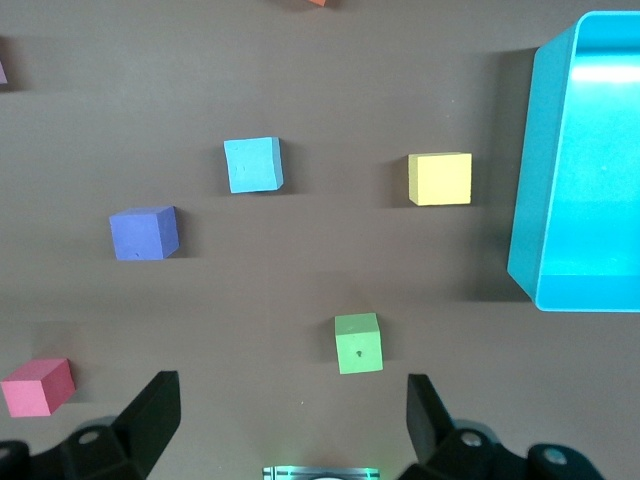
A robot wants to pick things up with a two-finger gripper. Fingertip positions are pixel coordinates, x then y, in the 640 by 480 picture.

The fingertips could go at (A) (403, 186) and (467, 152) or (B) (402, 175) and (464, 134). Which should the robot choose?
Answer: A

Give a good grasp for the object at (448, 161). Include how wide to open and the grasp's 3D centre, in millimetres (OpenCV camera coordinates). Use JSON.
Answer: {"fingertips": [[413, 205], [461, 148]], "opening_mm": 90, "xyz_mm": [144, -80, 485]}

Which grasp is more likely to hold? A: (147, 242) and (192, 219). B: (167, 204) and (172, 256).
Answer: B

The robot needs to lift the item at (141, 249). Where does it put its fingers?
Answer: [[133, 201], [156, 261]]

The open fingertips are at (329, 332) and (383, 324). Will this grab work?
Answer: Yes

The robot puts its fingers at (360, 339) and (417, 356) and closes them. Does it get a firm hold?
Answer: No

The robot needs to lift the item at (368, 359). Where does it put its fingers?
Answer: [[330, 344], [386, 338]]

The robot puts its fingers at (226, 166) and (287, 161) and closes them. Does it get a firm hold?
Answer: Yes

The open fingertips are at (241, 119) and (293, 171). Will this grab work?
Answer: No

